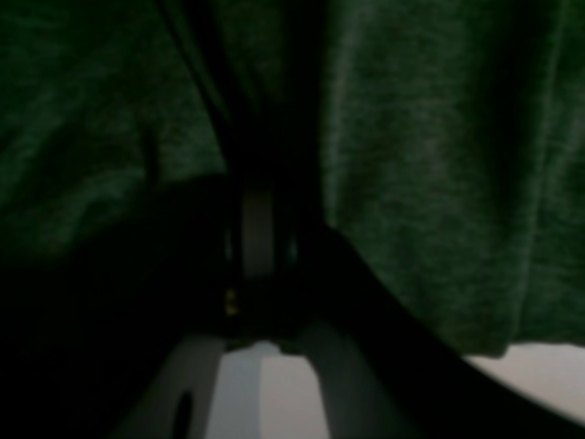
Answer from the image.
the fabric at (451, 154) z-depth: 0.103 meters
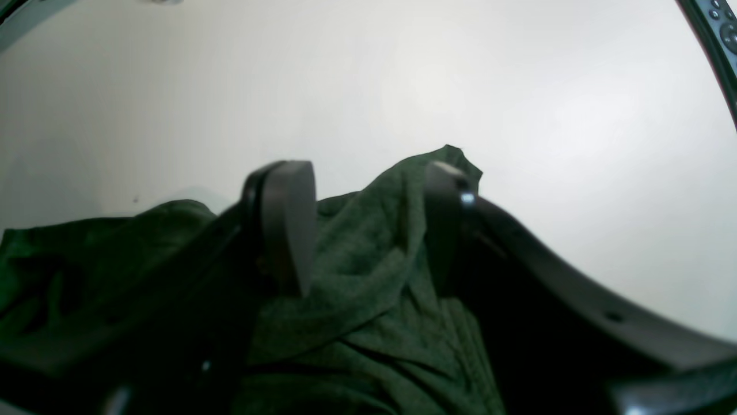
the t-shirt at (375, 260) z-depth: 0.210 meters
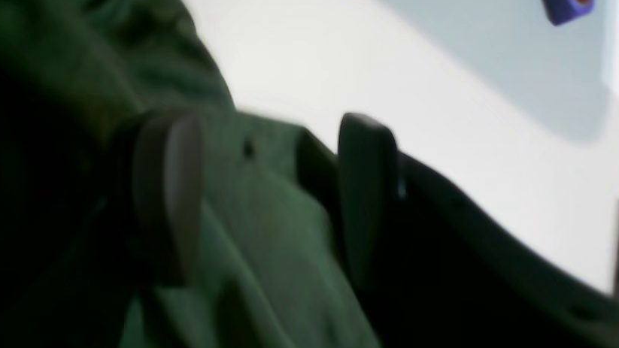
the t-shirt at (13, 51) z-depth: 0.132 meters
